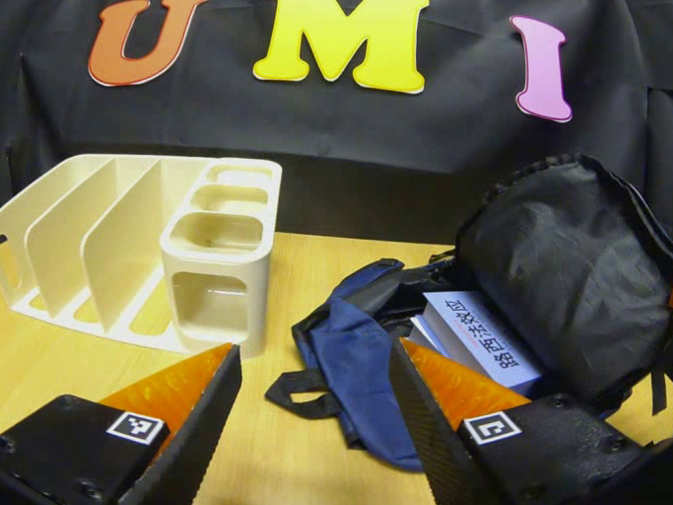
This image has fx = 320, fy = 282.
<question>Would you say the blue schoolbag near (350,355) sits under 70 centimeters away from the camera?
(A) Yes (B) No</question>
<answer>(A) Yes</answer>
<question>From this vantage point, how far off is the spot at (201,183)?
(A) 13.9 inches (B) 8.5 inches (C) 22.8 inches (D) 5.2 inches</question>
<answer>(A) 13.9 inches</answer>
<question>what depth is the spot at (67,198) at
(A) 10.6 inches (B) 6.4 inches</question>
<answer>(A) 10.6 inches</answer>
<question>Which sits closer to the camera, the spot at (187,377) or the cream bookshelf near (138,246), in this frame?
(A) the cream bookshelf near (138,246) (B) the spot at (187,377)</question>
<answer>(B) the spot at (187,377)</answer>
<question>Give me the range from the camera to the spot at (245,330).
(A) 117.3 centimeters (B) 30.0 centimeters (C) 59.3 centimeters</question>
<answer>(B) 30.0 centimeters</answer>
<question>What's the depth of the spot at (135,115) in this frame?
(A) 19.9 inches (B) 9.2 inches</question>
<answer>(A) 19.9 inches</answer>
